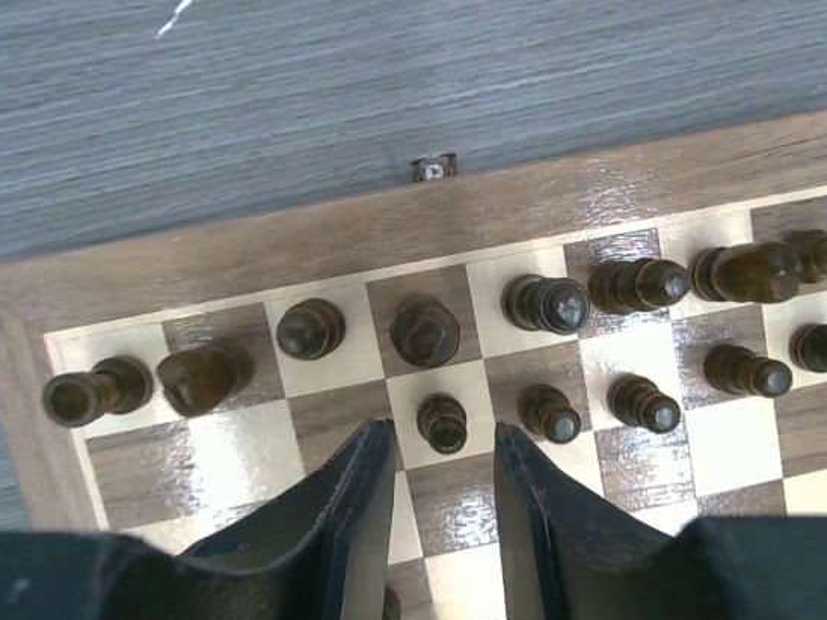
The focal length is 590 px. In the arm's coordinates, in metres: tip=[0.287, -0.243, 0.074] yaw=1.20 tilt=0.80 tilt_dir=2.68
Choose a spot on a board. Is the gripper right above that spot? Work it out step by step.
Board: pixel (150, 474)
Spot straight below the gripper: (439, 430)
Gap right in the image ≈ -0.086 m
Gap up in the image ≈ -0.017 m
Image right, in the arm's axes = (cos(yaw), sin(yaw)) = (cos(1.20), sin(1.20)) = (0.362, 0.932)
Image up, in the arm's axes = (-sin(yaw), cos(yaw)) = (-0.932, 0.362)
Move = gap right * image right + gap up * image up = -0.086 * (0.362, 0.932) + (-0.017) * (-0.932, 0.362) = (-0.015, -0.086) m
Goal = tip + move = (0.287, -0.243) + (-0.015, -0.086) = (0.272, -0.329) m
Length of the move = sqrt((-0.015)^2 + (-0.086)^2) = 0.087 m
Lined up (within 0.02 m)? 0.087 >= 0.02, so no
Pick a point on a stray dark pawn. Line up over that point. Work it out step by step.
Stray dark pawn: pixel (821, 347)
Spot straight below the gripper: (439, 430)
Gap right in the image ≈ 0.120 m
Gap up in the image ≈ 0.021 m
Image right, in the arm's axes = (cos(yaw), sin(yaw)) = (cos(1.20), sin(1.20)) = (0.362, 0.932)
Image up, in the arm's axes = (-sin(yaw), cos(yaw)) = (-0.932, 0.362)
Move = gap right * image right + gap up * image up = 0.120 * (0.362, 0.932) + 0.021 * (-0.932, 0.362) = (0.024, 0.119) m
Goal = tip + move = (0.287, -0.243) + (0.024, 0.119) = (0.311, -0.124) m
Length of the move = sqrt(0.024^2 + 0.119^2) = 0.121 m
Lined up to begin with (within 0.02 m)? 0.121 >= 0.02, so no
